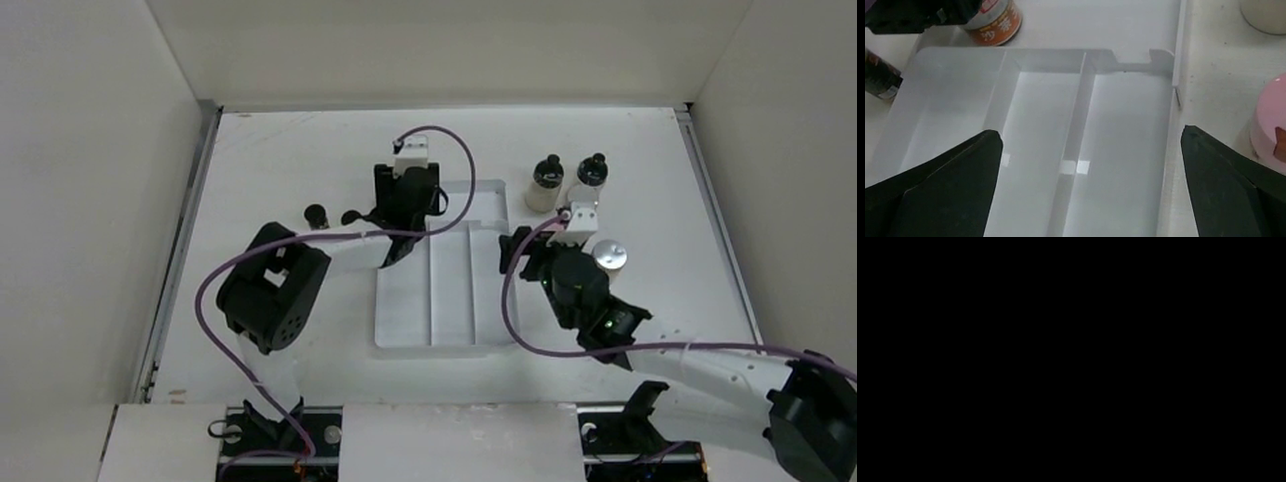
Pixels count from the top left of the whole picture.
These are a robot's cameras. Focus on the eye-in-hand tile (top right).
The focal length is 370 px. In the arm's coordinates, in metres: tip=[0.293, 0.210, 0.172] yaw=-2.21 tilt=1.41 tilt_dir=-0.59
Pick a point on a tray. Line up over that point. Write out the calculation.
Tray: pixel (1083, 170)
Spot straight below the gripper: (1153, 211)
Gap right in the picture ~ -0.055 m
Gap up in the picture ~ 0.037 m
Picture right, in the arm's axes = (cos(yaw), sin(yaw)) = (cos(-2.21), sin(-2.21)) = (-0.597, -0.803)
Picture up, in the arm's axes = (-sin(yaw), cos(yaw)) = (0.803, -0.597)
Move = gap right * picture right + gap up * picture up = -0.055 * (-0.597, -0.803) + 0.037 * (0.803, -0.597) = (0.063, 0.022) m
Goal = tip + move = (0.293, 0.210) + (0.063, 0.022) = (0.356, 0.232) m
Length of the move = sqrt(0.063**2 + 0.022**2) = 0.067 m
Lined up before moving (within 0.02 m)? 0.067 >= 0.02, so no
